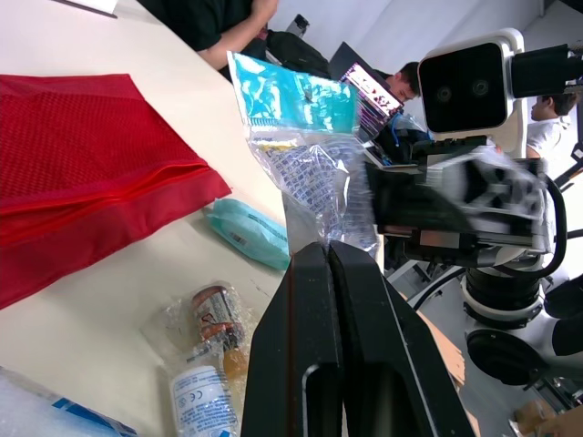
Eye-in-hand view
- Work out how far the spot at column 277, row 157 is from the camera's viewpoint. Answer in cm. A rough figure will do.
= 11
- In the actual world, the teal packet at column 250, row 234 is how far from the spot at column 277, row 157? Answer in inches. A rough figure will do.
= 8
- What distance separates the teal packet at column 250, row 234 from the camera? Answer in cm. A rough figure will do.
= 32
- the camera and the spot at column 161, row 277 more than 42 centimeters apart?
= No
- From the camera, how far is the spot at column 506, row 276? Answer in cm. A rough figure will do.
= 28
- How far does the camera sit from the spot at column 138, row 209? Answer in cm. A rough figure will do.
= 27
